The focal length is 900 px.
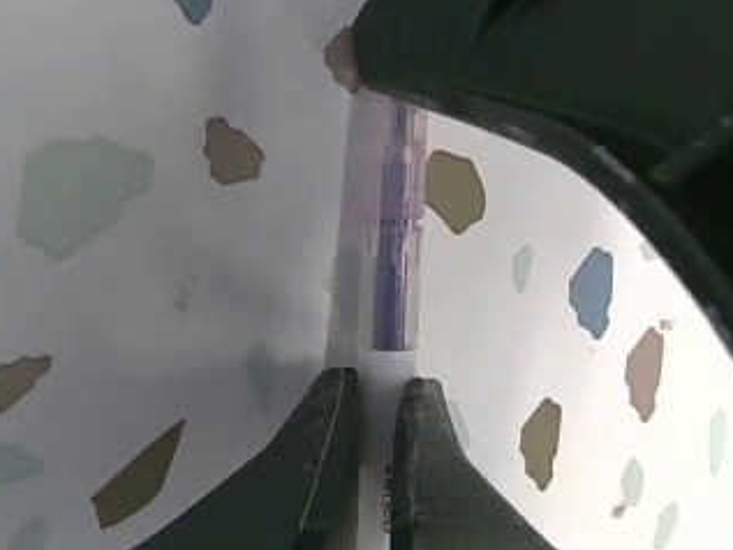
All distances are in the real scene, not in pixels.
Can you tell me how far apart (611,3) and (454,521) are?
5.3 cm

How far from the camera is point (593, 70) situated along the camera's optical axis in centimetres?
8.7

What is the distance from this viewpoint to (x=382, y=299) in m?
0.154

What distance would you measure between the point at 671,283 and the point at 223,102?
0.110 meters

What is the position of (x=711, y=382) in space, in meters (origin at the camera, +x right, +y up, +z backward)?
(0.081, -0.025, -0.207)

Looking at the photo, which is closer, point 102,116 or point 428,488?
point 428,488

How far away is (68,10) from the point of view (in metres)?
0.121

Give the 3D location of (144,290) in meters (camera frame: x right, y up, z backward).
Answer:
(-0.032, -0.002, -0.134)

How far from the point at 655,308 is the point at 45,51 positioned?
0.132 m

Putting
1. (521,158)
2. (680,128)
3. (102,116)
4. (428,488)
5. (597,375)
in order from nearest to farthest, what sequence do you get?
1. (680,128)
2. (428,488)
3. (102,116)
4. (521,158)
5. (597,375)

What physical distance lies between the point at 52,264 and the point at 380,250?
0.052m

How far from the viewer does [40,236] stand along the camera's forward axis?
125 millimetres

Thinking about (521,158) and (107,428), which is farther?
(521,158)

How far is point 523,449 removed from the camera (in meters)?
0.179

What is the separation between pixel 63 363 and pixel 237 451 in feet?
0.104

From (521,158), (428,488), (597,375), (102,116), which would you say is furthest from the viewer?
(597,375)

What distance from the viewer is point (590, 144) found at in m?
0.076

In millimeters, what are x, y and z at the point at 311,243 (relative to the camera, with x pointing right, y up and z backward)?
(-9, 5, -146)

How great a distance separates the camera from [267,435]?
0.149 metres

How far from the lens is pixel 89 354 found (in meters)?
0.132

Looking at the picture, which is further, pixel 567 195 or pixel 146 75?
pixel 567 195

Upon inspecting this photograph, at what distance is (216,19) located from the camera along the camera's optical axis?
0.432 feet
